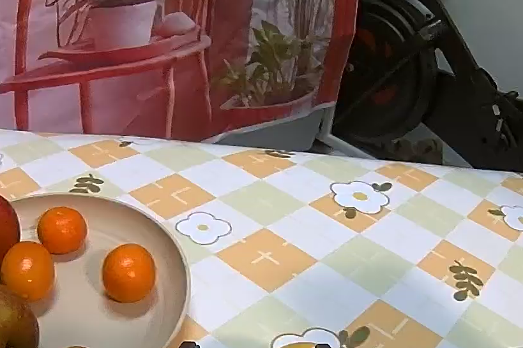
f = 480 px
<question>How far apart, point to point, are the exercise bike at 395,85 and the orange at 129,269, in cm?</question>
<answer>124.6cm.</answer>
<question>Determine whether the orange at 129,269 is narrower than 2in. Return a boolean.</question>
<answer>True</answer>
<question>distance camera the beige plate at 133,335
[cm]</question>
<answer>28.1cm.</answer>
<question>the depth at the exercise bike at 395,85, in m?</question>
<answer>1.320m.</answer>
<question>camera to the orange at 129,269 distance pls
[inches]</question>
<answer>11.2in.</answer>
